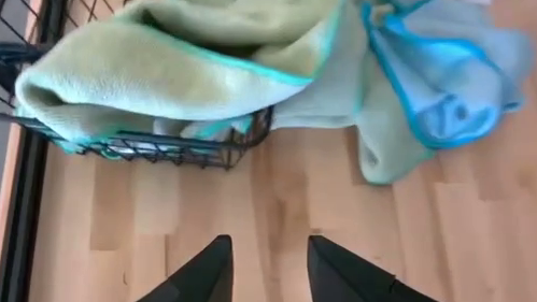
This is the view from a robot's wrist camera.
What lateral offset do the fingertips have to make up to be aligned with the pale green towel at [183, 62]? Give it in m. left: 0.047 m
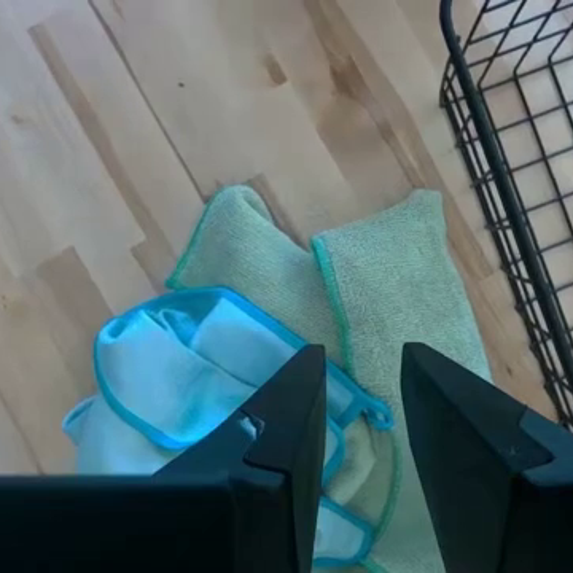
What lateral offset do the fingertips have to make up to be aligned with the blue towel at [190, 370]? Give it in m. left: 0.086 m
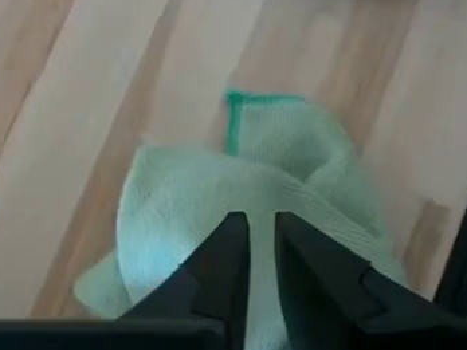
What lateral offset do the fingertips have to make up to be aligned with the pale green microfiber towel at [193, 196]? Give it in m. left: 0.024 m
